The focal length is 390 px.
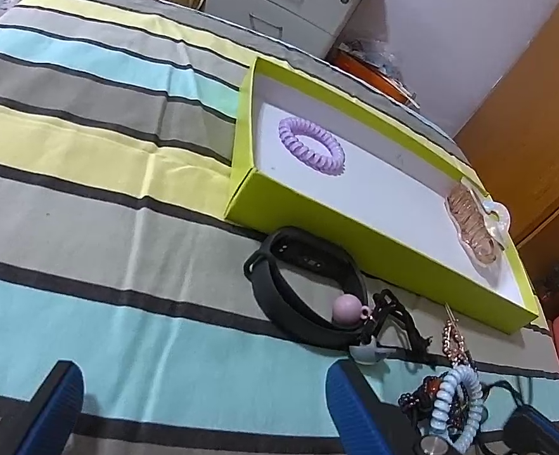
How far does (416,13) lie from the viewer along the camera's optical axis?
126.7 cm

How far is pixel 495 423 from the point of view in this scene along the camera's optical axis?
0.708 ft

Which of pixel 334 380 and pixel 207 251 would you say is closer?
pixel 334 380

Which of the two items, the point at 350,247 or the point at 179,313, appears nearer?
the point at 179,313

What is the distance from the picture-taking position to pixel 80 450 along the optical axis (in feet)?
0.319

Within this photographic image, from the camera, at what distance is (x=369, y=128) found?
325 mm

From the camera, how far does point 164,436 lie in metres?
0.116

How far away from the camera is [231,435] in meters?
0.129

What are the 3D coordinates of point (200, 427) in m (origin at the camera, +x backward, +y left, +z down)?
(-0.125, 0.026, 0.071)

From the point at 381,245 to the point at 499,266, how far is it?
0.675 feet

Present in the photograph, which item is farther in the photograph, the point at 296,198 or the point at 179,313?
the point at 296,198

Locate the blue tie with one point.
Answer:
(455, 408)

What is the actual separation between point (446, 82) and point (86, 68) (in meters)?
1.505

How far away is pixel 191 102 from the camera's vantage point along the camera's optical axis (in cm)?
24.9

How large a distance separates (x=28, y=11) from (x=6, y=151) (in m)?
0.192

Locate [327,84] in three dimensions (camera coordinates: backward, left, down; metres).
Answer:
(-0.410, -0.057, -0.157)

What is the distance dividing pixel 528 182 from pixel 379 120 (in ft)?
2.581

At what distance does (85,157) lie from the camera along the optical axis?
17.6 cm
